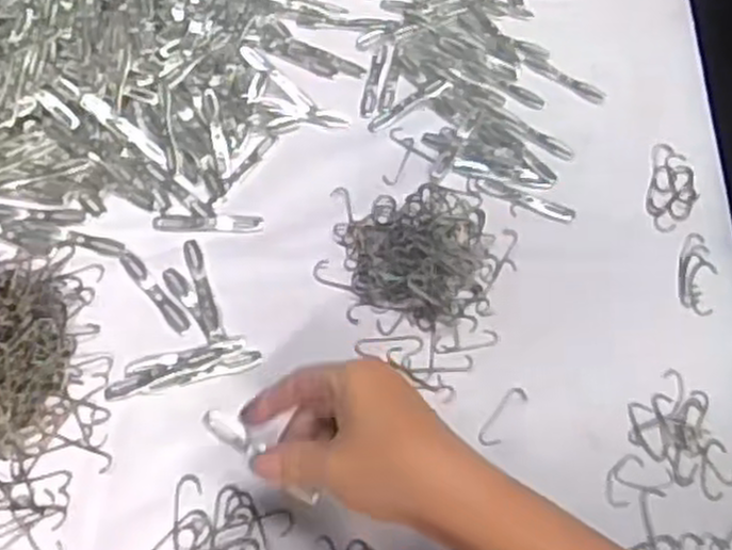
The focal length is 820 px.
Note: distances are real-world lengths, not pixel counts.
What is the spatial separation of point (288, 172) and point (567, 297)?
20.8 cm

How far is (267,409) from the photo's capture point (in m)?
0.44

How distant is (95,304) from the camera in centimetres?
53.1

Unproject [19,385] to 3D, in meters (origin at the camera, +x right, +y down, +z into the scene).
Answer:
(-0.192, 0.060, 0.491)

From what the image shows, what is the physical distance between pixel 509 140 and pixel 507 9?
13.1 cm

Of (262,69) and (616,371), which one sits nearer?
(616,371)

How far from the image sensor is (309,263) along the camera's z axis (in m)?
0.54

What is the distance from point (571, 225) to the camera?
21.23 inches

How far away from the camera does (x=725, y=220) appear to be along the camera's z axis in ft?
1.76

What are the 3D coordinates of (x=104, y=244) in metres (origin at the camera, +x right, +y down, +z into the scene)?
(-0.166, -0.021, 0.550)

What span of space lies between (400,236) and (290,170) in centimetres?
9.4

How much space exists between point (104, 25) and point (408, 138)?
0.739ft

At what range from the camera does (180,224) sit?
0.55m

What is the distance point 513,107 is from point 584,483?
274 millimetres

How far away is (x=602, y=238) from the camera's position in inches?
20.97

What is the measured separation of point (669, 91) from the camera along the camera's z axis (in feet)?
1.94

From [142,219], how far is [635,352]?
330 mm

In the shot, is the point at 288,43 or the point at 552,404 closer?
the point at 552,404

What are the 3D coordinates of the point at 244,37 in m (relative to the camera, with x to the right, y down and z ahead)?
(-0.090, -0.178, 0.612)

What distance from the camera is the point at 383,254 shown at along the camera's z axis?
1.743ft
